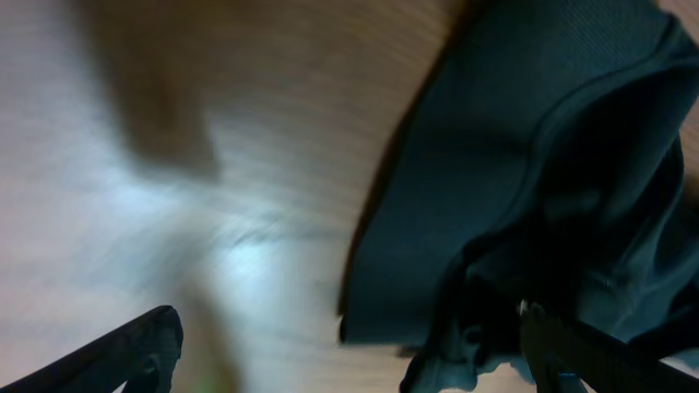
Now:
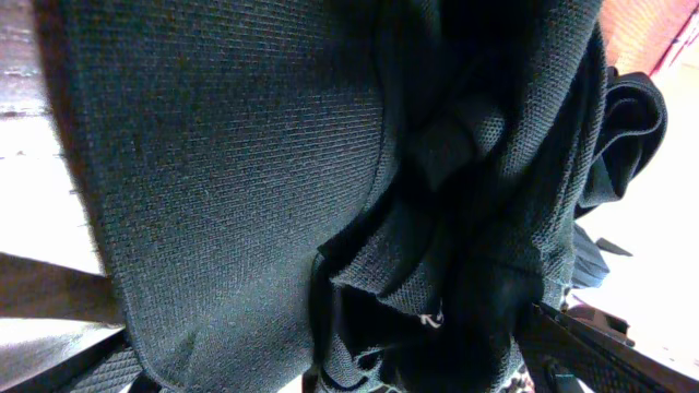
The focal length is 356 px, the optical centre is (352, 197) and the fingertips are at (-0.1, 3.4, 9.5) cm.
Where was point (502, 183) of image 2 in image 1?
[594, 231]
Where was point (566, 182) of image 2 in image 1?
[637, 238]
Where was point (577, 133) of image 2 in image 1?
[652, 212]
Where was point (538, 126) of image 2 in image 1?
[623, 201]
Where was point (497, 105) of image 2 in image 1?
[598, 186]
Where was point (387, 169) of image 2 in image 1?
[518, 209]
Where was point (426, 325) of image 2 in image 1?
[520, 317]
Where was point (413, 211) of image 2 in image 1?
[528, 241]
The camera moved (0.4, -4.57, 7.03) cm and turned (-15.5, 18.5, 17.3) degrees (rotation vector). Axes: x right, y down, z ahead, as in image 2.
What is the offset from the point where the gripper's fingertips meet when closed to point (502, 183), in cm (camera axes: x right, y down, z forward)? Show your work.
In image 1: (594, 231)
Lens distortion: small
Corrected for the turn = (594, 231) rotated by (15.5, -18.5, -17.3) degrees = (444, 87)
Parallax in y = 87 - 183 = -96 px
Pixels from centre = 87 - 197 = -110 px
Depth = (focal length * move down - pixels from centre * move ahead) / parallax = (356 * (-4.57) - (-110) * 7.03) / (-96) = (-1626.92 - (-773.3)) / (-96) = -853.62 / (-96) = 8.9 cm
Right of the camera = (x - centre x) * depth / focal length = (502 - 352) * 8.9 / 356 = 3.8 cm
Down from the camera = (y - centre y) * depth / focal length = (183 - 197) * 8.9 / 356 = -0.4 cm
From the fingertips = (right, down, depth) - fingertips = (3.8, -0.4, 8.9) - (-0.1, 3.4, 9.5) = (3.9, -3.8, -0.6) cm
If I closed now, would that point be between the fingertips? no
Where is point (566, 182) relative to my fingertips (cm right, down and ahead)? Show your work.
In image 1: (637, 238)
Lens distortion: small
Corrected for the turn = (637, 238) rotated by (15.5, -18.5, -17.3) degrees = (476, 84)
Parallax in y = 84 - 182 = -98 px
Pixels from centre = 84 - 197 = -113 px
Depth = (focal length * move down - pixels from centre * move ahead) / parallax = (356 * (-4.57) - (-113) * 7.03) / (-98) = (-1626.92 - (-794.39)) / (-98) = -832.53 / (-98) = 8.5 cm
Right of the camera = (x - centre x) * depth / focal length = (566 - 352) * 8.5 / 356 = 5.1 cm
Down from the camera = (y - centre y) * depth / focal length = (182 - 197) * 8.5 / 356 = -0.4 cm
From the fingertips = (right, down, depth) - fingertips = (5.1, -0.4, 8.5) - (-0.1, 3.4, 9.5) = (5.2, -3.8, -1.0) cm
If I closed now, would that point be between the fingertips? no
